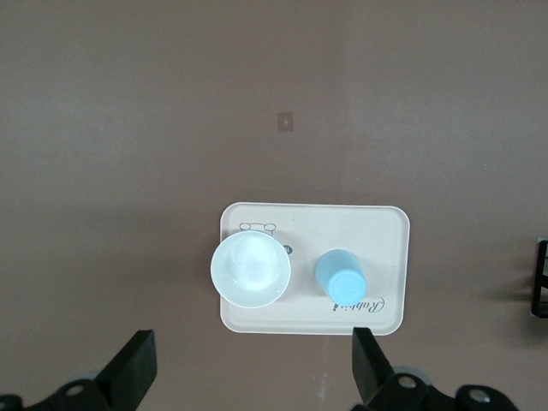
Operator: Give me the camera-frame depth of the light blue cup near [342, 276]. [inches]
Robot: 18.4
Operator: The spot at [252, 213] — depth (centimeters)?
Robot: 54.2
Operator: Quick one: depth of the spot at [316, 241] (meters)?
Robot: 0.547
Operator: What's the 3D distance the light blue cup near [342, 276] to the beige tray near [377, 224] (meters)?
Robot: 0.125
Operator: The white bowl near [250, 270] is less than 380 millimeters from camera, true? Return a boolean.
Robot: false
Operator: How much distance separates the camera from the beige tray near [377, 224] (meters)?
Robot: 0.543
